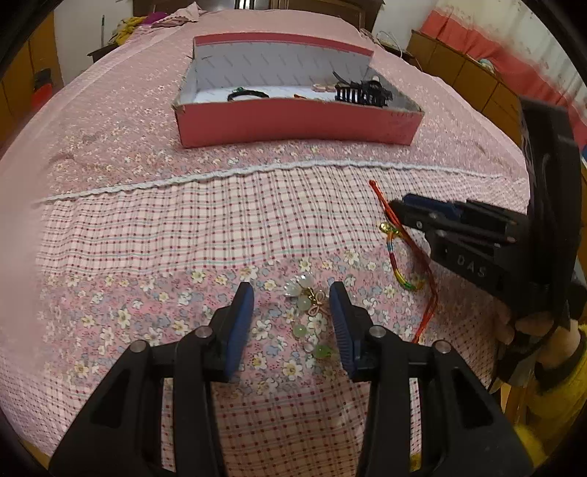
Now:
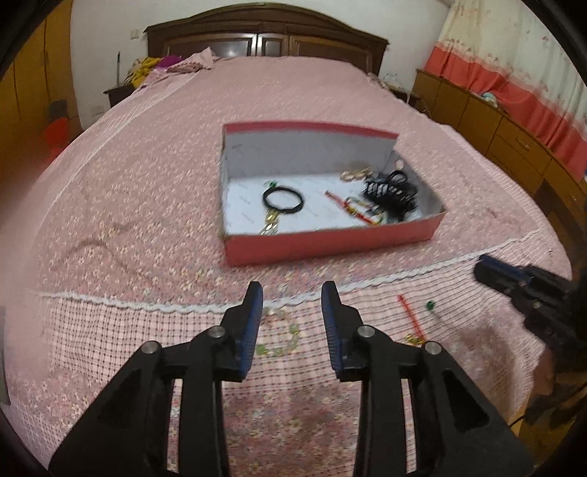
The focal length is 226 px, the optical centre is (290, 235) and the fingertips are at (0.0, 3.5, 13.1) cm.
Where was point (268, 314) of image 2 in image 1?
[214, 185]
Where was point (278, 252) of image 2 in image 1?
[233, 130]
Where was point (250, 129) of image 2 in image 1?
[219, 41]
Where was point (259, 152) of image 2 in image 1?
[229, 63]
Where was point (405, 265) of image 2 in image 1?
[378, 157]
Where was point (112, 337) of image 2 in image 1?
[59, 228]
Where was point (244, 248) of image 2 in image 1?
[197, 123]
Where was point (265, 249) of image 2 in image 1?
[218, 124]
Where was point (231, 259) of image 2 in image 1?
[184, 138]
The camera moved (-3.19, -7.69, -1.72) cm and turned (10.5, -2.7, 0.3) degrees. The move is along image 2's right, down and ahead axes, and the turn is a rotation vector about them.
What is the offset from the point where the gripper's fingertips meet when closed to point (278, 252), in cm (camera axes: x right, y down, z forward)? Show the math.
Match in image 1: (233, 130)
Lens distortion: too large to triangulate
Estimated depth ≈ 21.2 cm
Right of the camera = (x - centre x) * depth / focal length = (278 - 290) * 21.2 / 226 = -1.1 cm
Down from the camera = (y - centre y) * depth / focal length = (252 - 235) * 21.2 / 226 = 1.6 cm
From the fingertips = (right, down, depth) - fingertips = (-1.1, 1.6, 21.2) - (0.0, 3.5, 13.1) = (-1.1, -1.9, 8.1) cm
Between the fingers? no
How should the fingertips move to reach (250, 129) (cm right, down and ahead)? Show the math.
Match in image 1: (219, 41)
Lens distortion: too large to triangulate
Estimated depth ≈ 27.0 cm
Right of the camera ≈ -5.3 cm
Down from the camera ≈ -13.9 cm
From the fingertips = (right, down, depth) - fingertips = (-5.3, -13.9, 27.0) - (0.0, 3.5, 13.1) = (-5.3, -17.4, 13.9) cm
Between the fingers? no
